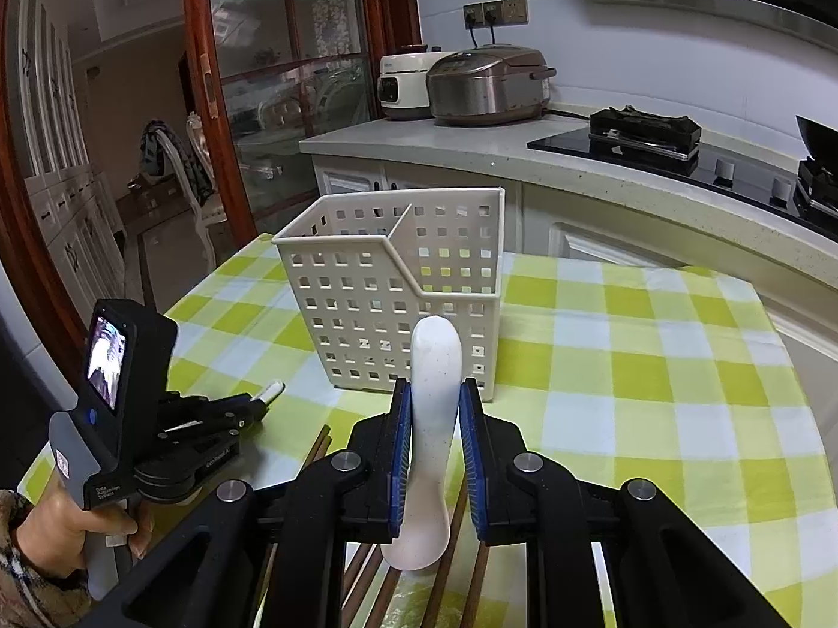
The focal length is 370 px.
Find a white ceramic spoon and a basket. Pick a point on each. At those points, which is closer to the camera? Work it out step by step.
White ceramic spoon: at (420, 545), depth ≈ 13.7 cm
Basket: at (370, 263), depth ≈ 22.7 cm
Depths: 13.7 < 22.7
Closer: white ceramic spoon
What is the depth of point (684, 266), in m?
0.432
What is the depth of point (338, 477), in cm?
7.2
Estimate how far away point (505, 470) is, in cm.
7.9
